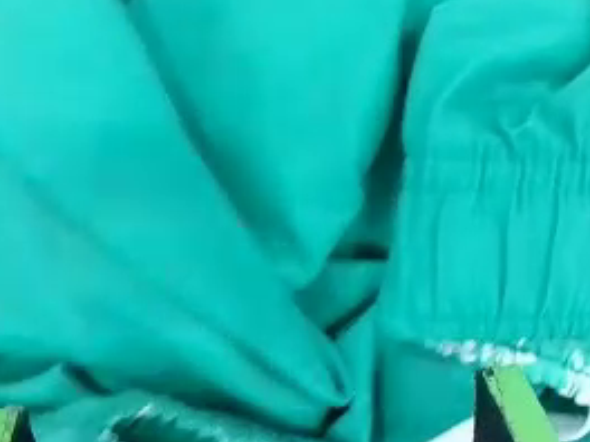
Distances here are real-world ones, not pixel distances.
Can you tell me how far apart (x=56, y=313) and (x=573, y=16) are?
0.121 m

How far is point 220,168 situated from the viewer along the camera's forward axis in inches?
6.35

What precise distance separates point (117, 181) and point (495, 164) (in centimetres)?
7.3

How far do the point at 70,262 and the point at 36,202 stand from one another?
14 millimetres

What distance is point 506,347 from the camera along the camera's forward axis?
162 mm

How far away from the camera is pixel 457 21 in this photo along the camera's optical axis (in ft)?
0.500

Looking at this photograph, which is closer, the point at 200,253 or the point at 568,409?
the point at 200,253

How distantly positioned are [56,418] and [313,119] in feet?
0.281

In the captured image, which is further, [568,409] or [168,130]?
[568,409]

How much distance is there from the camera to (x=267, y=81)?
15.6 centimetres

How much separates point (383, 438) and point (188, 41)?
0.097 metres

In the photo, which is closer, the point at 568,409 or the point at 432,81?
the point at 432,81

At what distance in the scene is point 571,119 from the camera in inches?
6.05

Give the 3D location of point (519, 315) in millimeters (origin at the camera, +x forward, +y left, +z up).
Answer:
(156, -45, -19)

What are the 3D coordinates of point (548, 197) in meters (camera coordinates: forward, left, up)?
(0.157, -0.051, 0.004)

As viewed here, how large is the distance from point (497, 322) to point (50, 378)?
9.5cm

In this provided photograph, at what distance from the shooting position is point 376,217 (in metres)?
0.171

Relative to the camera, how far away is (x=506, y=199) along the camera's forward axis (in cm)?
15.7

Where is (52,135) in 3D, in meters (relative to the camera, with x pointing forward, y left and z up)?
(0.146, 0.045, 0.016)

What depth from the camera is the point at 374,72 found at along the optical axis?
0.155 m

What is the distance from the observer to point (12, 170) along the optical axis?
5.89 inches
